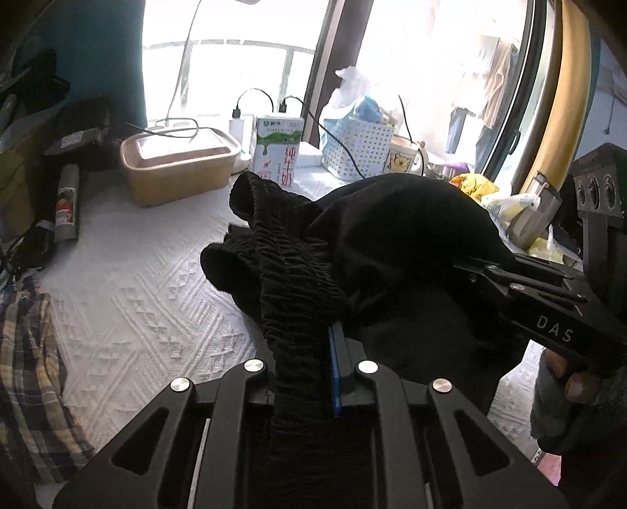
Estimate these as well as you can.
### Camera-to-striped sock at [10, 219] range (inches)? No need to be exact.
Not in the image.

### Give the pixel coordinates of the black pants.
[392, 251]

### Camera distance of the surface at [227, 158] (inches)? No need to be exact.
11

